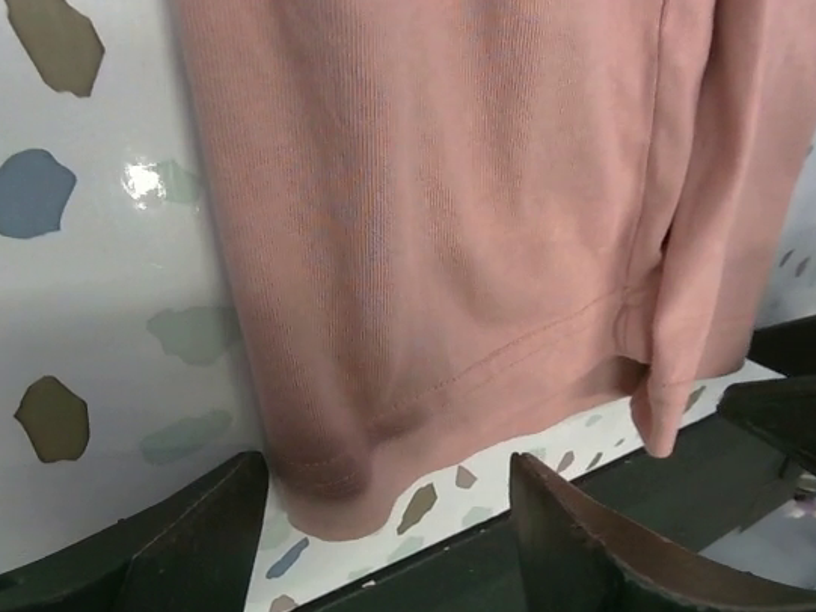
Q1. Is the pink cloth seen at (503, 211) to the gripper's left or to its right?
A1. Right, judging by the image.

Q2. Is the pink cloth seen at (503, 211) still farther away than 1 inch along the line the tool tip is pointing? Yes or no?
A2. yes

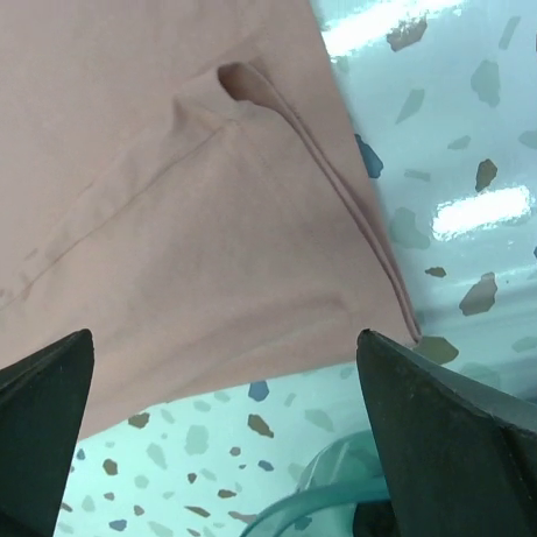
Q3. Is the pink cloth seen at (210, 235) still farther away than 1.8 inches along the line the tool tip is pointing? Yes or no?
A3. yes

